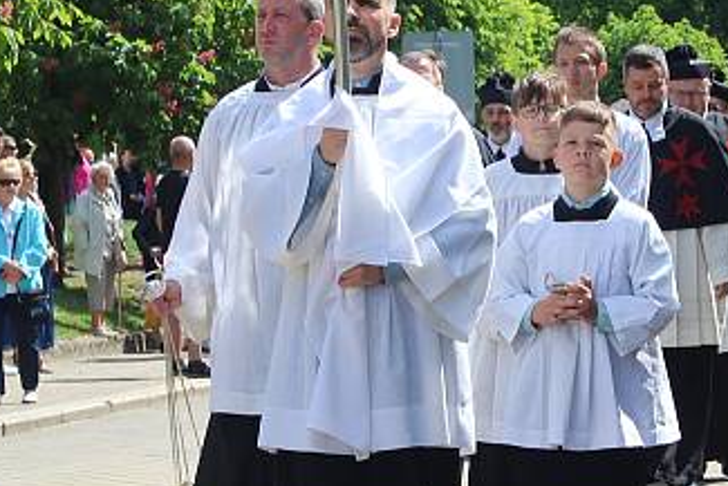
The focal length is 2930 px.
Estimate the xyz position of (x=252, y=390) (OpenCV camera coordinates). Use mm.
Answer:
(-320, 422, 8378)

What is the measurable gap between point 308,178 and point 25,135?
1220 inches

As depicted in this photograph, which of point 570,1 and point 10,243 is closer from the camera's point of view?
point 10,243

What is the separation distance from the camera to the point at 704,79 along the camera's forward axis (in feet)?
47.3

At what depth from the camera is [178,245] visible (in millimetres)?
8718

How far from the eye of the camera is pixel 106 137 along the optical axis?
38.2 meters

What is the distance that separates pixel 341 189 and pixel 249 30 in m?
30.7

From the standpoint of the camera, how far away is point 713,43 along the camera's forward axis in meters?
56.5

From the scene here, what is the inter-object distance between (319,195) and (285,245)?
0.17 m

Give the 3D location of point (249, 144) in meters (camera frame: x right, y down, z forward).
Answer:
(-0.32, -0.27, 8.08)

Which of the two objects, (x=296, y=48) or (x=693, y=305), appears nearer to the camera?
(x=296, y=48)

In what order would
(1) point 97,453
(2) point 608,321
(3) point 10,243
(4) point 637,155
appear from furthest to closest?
(3) point 10,243
(1) point 97,453
(4) point 637,155
(2) point 608,321

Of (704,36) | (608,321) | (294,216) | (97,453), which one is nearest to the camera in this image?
(294,216)

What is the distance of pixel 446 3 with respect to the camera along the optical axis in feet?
172

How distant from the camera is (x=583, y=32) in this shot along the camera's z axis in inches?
446

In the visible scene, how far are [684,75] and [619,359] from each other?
204 inches

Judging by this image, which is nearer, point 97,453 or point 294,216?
point 294,216

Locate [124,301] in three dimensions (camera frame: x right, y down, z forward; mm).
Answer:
(-2772, 673, 33910)

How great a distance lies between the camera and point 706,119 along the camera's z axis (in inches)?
561

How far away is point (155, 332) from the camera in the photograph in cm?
2947

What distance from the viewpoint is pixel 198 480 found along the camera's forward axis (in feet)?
28.3

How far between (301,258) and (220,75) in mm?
30627

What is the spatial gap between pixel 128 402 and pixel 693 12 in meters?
42.3
